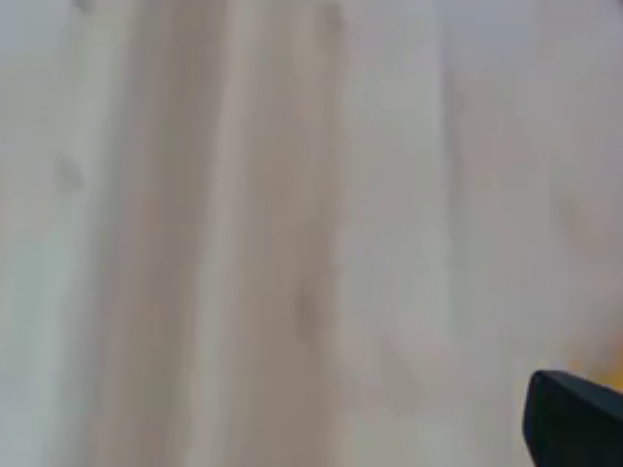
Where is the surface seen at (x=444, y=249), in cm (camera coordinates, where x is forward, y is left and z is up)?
(27.7, -4.6, -0.6)

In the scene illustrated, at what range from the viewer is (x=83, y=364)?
21.5cm

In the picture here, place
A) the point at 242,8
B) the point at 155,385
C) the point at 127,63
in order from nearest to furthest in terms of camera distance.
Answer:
the point at 155,385
the point at 127,63
the point at 242,8

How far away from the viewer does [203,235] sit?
0.812 feet

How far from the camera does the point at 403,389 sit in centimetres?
24.7

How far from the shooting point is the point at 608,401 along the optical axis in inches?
3.89

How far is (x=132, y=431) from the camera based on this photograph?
211 millimetres

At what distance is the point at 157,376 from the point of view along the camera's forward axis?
22.1 centimetres

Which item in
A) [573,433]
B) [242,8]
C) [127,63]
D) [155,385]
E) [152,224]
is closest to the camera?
[573,433]

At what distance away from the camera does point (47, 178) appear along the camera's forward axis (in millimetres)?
238

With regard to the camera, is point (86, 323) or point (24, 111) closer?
point (86, 323)

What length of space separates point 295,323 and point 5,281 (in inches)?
3.67

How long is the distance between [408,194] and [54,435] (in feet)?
0.50

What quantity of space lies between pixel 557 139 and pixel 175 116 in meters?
0.15

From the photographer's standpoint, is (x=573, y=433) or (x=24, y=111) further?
(x=24, y=111)

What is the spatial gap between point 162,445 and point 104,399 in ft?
0.07

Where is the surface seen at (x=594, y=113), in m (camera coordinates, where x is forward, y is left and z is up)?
(0.331, -0.113, 0.048)

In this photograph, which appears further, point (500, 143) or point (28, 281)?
point (500, 143)

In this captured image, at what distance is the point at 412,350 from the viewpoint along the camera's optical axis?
25.4 centimetres

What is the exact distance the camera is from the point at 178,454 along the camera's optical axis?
0.699 ft

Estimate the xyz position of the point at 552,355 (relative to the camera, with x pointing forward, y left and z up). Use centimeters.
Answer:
(27.2, -8.2, -4.3)

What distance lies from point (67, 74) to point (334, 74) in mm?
102

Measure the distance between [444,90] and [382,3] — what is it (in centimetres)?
4.6
